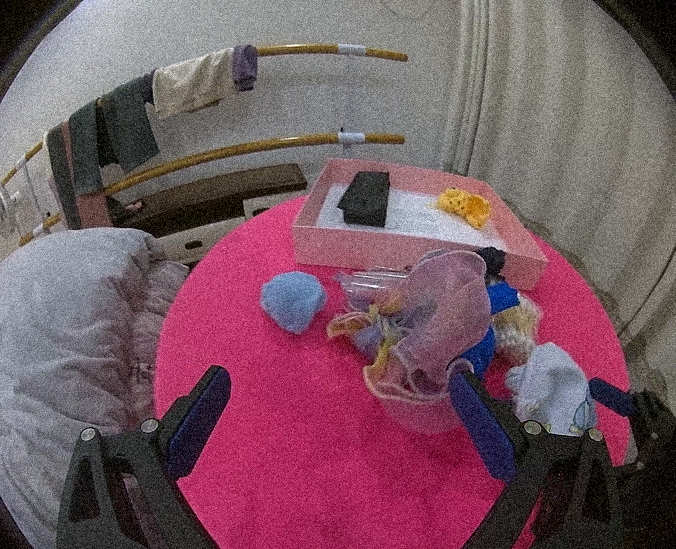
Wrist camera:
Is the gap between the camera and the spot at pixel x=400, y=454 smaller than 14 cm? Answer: No.
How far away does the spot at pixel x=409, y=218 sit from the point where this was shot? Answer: About 44 cm.
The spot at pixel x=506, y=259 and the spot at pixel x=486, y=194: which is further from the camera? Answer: The spot at pixel x=486, y=194.
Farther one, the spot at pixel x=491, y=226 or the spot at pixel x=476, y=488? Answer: The spot at pixel x=491, y=226.
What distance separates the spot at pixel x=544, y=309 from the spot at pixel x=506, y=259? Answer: About 11 cm.
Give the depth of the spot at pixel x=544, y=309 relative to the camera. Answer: About 29 cm.
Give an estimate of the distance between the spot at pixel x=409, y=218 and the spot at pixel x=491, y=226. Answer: About 17 cm.
